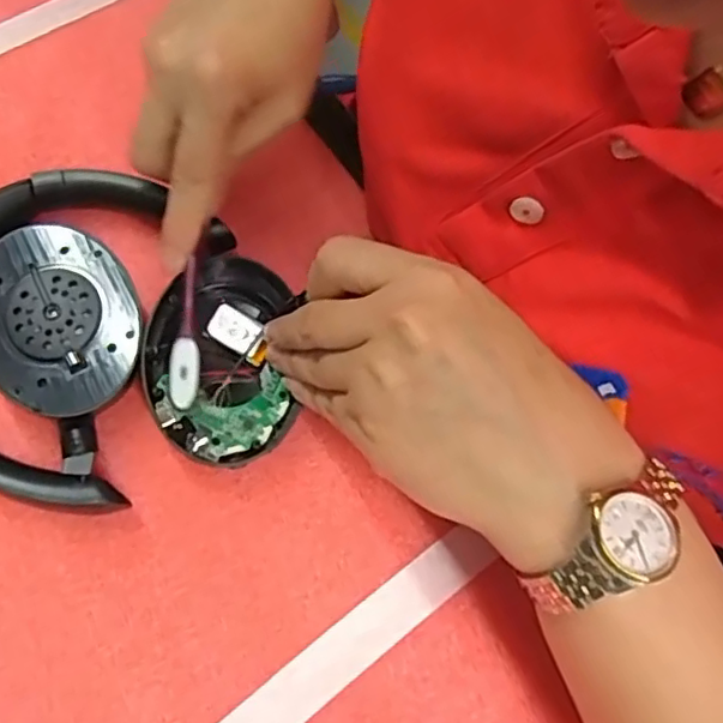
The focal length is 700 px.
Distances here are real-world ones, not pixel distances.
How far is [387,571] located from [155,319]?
0.144 m

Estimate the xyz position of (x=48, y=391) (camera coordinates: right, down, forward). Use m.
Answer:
(-0.130, 0.012, 0.279)

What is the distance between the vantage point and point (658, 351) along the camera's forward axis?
0.249m

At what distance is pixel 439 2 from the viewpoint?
0.260m

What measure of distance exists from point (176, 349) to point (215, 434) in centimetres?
4.0

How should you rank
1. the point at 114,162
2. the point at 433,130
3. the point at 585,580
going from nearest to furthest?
the point at 585,580 < the point at 433,130 < the point at 114,162

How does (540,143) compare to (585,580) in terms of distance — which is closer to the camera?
(585,580)

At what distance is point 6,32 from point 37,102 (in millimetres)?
53

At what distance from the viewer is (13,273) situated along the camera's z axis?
0.942ft

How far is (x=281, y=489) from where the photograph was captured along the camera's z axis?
1.038 feet

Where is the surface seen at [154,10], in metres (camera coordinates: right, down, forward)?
(-0.117, -0.201, 0.363)

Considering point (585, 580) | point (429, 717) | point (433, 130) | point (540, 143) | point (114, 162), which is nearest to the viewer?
point (585, 580)

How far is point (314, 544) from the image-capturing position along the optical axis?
313 mm

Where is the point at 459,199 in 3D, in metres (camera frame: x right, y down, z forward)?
(0.038, -0.066, 0.283)

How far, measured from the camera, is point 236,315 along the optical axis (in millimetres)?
320

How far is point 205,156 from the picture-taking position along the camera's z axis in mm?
272

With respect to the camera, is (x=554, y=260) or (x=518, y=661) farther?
(x=518, y=661)

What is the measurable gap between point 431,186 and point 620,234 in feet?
0.246

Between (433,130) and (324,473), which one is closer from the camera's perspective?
(433,130)

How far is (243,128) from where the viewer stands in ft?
0.930

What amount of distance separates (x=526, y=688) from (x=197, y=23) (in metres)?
0.296

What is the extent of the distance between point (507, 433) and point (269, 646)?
0.463 ft

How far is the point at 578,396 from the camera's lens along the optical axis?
0.243 metres
